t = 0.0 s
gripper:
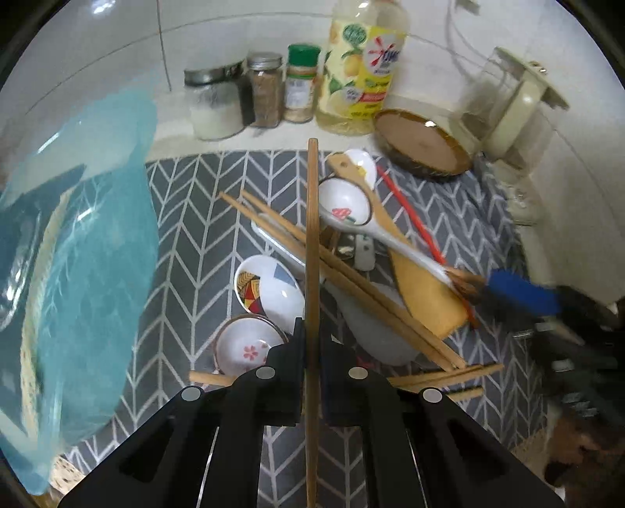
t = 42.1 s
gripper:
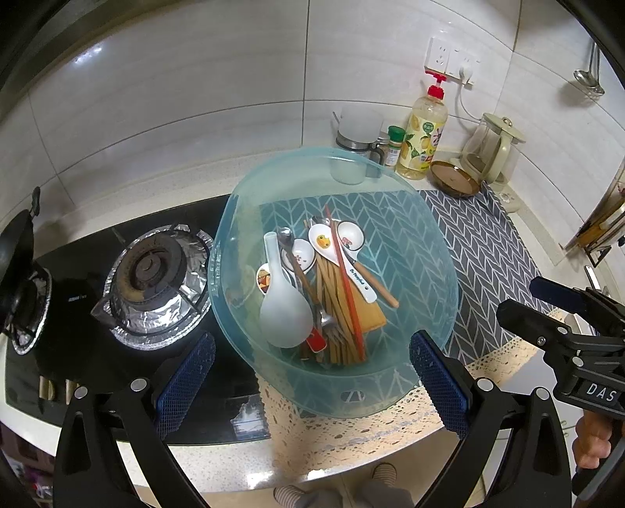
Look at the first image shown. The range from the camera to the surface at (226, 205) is 21.0 centimeters.
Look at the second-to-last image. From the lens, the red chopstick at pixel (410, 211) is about 22.9 centimeters away.
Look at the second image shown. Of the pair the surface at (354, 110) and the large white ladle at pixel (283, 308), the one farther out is the surface at (354, 110).
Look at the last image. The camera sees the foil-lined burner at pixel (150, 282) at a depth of 27.2 centimeters.
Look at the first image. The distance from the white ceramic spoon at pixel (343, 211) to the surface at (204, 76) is 20.7 centimeters.
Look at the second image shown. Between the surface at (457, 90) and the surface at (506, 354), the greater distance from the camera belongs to the surface at (457, 90).
